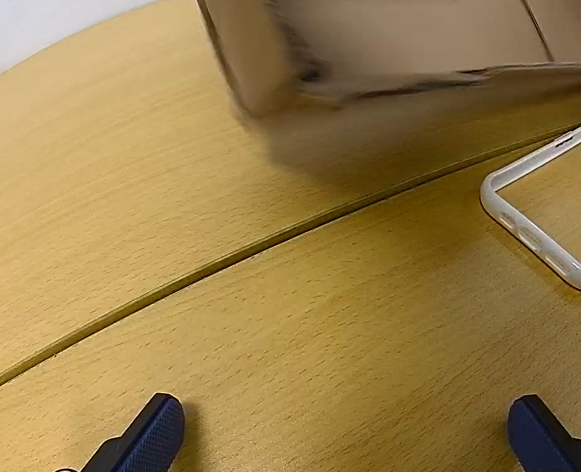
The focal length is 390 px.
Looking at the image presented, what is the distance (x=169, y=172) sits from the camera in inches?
7.97

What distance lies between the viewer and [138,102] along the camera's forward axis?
0.916 feet

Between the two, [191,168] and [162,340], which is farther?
[191,168]

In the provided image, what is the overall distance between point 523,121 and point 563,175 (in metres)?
0.055

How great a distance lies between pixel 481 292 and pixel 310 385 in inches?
2.83

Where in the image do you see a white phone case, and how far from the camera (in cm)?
[572, 209], 15.7 cm

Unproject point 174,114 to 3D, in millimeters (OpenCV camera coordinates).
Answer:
(-81, -85, 251)

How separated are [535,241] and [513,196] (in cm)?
3.2

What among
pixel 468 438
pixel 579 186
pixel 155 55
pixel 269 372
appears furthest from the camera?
pixel 155 55

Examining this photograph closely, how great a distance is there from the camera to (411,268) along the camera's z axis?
0.467ft

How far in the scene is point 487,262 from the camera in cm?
14.0

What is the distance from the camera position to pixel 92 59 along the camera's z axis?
1.376 feet

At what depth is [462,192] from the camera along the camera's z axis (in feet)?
0.557

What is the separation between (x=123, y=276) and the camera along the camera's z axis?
0.156m

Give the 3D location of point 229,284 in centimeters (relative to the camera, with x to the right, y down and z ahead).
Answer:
(-2.4, 1.8, 14.7)

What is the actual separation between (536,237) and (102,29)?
0.730 meters

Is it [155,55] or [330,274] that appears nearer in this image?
[330,274]

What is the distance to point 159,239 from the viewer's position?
168mm
